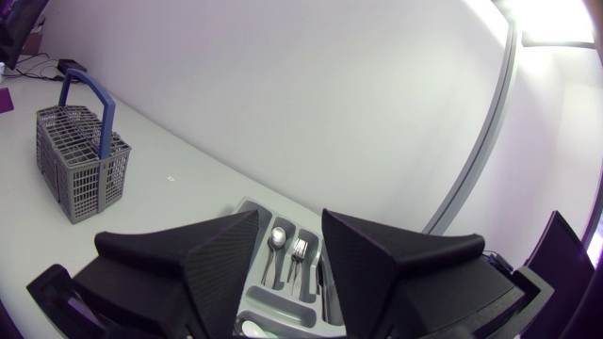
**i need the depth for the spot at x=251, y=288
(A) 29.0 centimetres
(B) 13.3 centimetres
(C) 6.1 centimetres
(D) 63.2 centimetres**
A

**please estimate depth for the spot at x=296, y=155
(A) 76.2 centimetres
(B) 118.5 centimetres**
A

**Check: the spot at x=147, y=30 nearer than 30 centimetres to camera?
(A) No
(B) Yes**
A

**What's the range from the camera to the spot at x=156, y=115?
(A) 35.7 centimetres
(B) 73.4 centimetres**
B

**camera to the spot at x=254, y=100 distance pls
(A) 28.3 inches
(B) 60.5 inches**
A

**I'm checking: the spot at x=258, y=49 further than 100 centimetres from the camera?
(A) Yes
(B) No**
B

